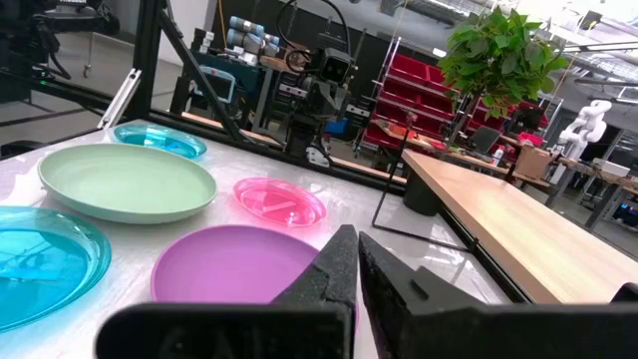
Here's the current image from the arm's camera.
Compared with the left side of the image, does the right side show more or less of the sage green plate @ column 127, row 183? less
Suppose a robot must pull the sage green plate @ column 127, row 183, not push it, so it lines up with the image centre. Which side of the sage green plate @ column 127, row 183 should the gripper hold, right or left? right
